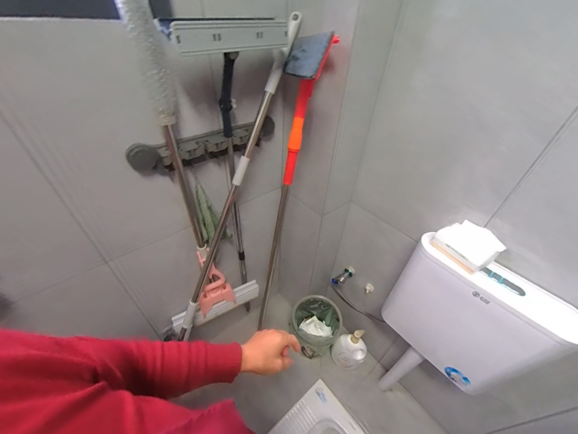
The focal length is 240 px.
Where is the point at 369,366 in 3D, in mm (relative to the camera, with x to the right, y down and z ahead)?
(419, 777, 1267)

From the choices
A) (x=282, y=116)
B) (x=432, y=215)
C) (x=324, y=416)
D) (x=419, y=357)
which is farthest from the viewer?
(x=324, y=416)

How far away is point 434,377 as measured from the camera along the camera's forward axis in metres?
1.092

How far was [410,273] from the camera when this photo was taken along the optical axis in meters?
0.785

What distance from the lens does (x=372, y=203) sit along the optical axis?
88.3 centimetres

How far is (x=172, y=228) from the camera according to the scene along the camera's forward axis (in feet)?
2.662

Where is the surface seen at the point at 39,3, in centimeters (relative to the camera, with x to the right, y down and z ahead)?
(-40.6, -34.8, 39.7)

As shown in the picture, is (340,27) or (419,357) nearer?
(340,27)

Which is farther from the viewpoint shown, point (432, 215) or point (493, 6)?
point (432, 215)

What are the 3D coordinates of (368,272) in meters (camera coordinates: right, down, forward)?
(0.361, 0.254, 1.111)

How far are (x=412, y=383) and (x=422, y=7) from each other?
1432 mm

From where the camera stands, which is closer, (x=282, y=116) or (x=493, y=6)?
(x=493, y=6)

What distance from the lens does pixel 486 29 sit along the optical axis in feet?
1.812

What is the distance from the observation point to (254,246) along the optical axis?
1.187 m

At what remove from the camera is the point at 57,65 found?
1.511 feet

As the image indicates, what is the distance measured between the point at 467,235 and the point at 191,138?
2.560ft

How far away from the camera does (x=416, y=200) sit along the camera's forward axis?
2.515 ft

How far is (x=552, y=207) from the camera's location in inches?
21.64

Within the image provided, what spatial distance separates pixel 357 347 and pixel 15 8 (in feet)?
4.686

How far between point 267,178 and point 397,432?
50.13 inches

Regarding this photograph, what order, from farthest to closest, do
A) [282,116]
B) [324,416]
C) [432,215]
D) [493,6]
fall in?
[324,416] > [282,116] > [432,215] > [493,6]

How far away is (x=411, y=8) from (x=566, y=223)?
624mm

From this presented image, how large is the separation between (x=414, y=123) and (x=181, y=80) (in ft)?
2.100
